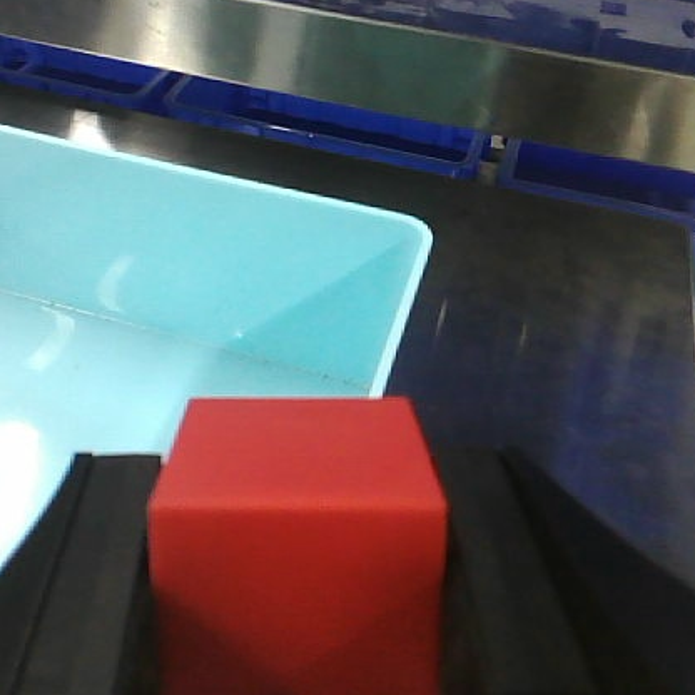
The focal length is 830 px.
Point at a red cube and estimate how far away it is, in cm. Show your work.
Pixel: (298, 550)
Opposite edges: (149, 553), (446, 553)
Size in the image = 446 - 149 = 297 px
Physical size: about 3.3 cm
Distance = focal length * physical size / size in the image = 830 * 3.3 / 297 = 9.2 cm
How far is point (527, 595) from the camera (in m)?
0.08
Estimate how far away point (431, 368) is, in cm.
43.4
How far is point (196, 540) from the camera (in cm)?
9.0
